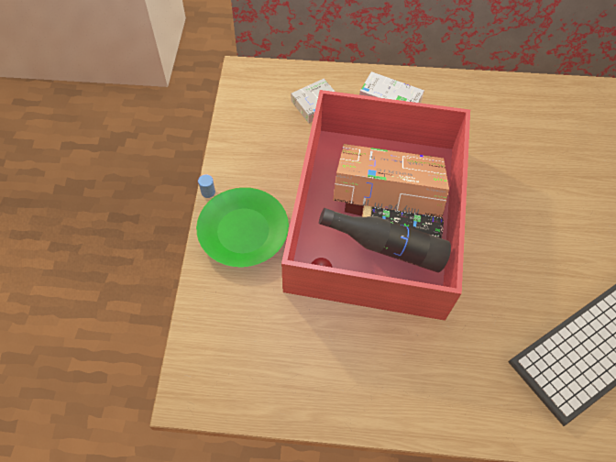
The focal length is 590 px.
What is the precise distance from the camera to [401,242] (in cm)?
101.4

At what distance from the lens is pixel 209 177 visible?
3.839ft

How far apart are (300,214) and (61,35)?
1347mm

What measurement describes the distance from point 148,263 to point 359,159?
909mm

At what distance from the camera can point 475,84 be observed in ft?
4.47

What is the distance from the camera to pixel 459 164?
3.742ft

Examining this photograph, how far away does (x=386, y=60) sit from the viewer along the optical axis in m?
1.63

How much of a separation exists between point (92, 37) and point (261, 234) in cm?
122.7

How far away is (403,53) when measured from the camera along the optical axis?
1603 mm

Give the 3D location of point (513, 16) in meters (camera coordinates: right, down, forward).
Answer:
(0.509, -0.530, 1.479)

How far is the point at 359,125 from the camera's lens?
4.096 feet

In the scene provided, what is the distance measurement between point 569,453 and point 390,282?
0.40 meters

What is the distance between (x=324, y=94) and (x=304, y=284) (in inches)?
15.67

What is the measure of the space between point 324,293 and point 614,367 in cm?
50.6

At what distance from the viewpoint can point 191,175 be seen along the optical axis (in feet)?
6.41

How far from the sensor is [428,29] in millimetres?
1529

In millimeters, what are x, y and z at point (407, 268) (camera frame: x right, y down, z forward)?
(188, 71, 1123)

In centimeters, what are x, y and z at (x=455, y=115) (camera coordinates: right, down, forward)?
(29.1, -22.8, 117.9)
